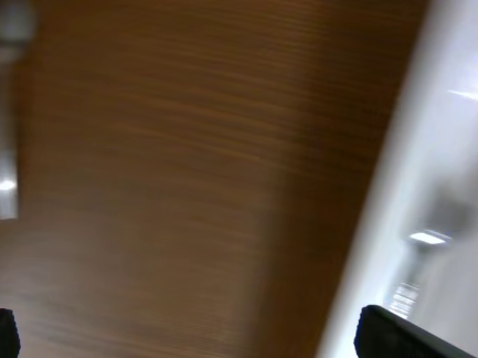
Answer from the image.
By how much, and which way, is the metal spoon located at x=10, y=18 off to the side of the gripper, in meters? Just the number. Positive means right.

-0.10

How far to go forward till I'm level with the metal spoon located at x=10, y=18, in meters? Just the number.

0.16

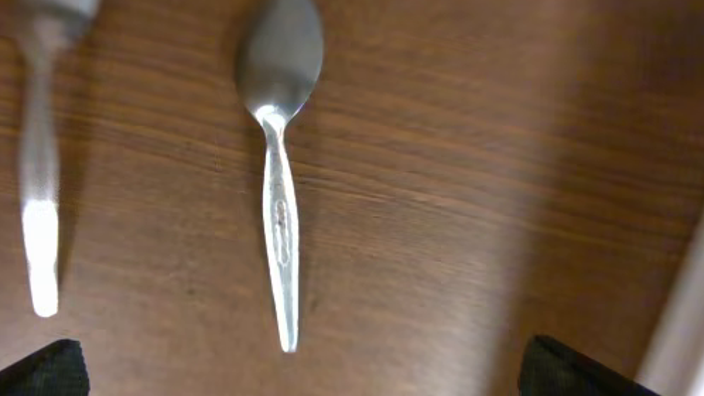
How far to go forward till I'm level with the metal spoon located at x=282, y=53, in meters? Just the number.

0.09

